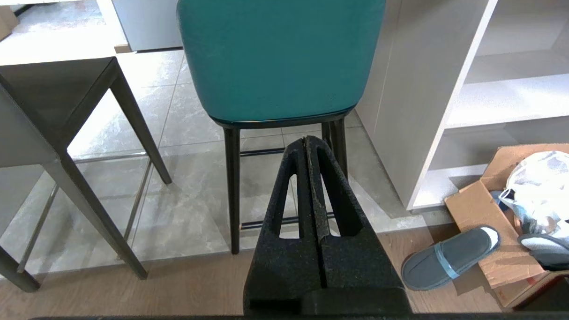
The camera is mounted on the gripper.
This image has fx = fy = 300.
**which one closer to camera, point x=203, y=222 or the teal stool at pixel x=280, y=53?**
The teal stool at pixel x=280, y=53

**How far would I have to move to get from the slipper at pixel x=448, y=257 to the teal stool at pixel x=280, y=53 in a straight line? Report lengths in cm.**
Roughly 74.1 centimeters

**quick q: the cardboard box at pixel x=473, y=208 farther from cam than point x=272, y=174?**
No

**I'd like the distance from the camera to the slipper at pixel x=448, y=257. Report lengths in cm.**
Roughly 86.1 centimeters

**Point x=140, y=75 — depth? Report lengths in cm.**
Roughly 193.9 centimeters

**Of point x=542, y=125 and point x=30, y=279, which has the smaller depth?**
Point x=30, y=279

**does point x=117, y=181 exceed 60 centimeters in distance from the camera**
Yes

**Estimate how far from the lens point x=141, y=261 is. Report lengths in cm.**
Roughly 101.8 centimeters

